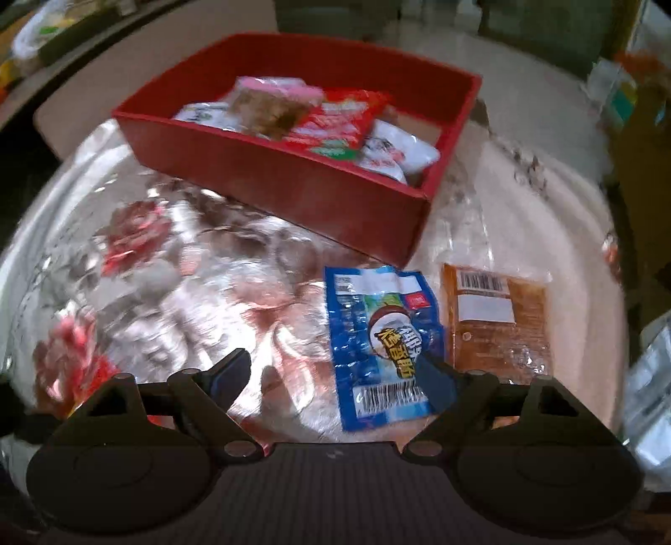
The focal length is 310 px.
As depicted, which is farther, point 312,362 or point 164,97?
point 164,97

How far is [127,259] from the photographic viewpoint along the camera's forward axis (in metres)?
0.210

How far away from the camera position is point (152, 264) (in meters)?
0.207

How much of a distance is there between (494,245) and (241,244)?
0.600ft

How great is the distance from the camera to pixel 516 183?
24.0 centimetres

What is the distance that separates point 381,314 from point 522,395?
102mm

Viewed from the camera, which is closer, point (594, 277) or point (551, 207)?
point (594, 277)

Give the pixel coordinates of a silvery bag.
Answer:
[650,377]

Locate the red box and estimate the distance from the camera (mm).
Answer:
[310,189], 173 mm

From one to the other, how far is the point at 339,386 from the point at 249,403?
0.176 feet

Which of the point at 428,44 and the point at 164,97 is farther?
the point at 428,44

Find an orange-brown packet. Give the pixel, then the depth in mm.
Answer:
[499, 319], 167 mm

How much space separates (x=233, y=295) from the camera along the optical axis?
0.195 metres

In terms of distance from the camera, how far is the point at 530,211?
224 millimetres

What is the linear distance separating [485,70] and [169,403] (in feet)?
4.453

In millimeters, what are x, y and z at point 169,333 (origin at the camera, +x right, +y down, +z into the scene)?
(-108, 33, 184)

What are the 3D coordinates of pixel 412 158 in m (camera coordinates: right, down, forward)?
(0.053, -0.085, 0.195)

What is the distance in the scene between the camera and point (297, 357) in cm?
17.7

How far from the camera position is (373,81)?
26.8cm

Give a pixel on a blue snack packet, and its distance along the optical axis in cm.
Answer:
(378, 336), 16.6 cm

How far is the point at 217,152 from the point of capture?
18.5 cm
